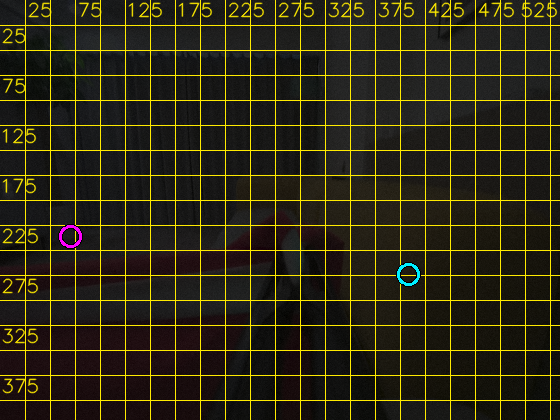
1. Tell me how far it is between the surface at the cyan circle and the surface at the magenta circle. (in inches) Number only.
132.4
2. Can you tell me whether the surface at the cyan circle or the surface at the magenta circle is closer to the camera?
surface at the cyan circle
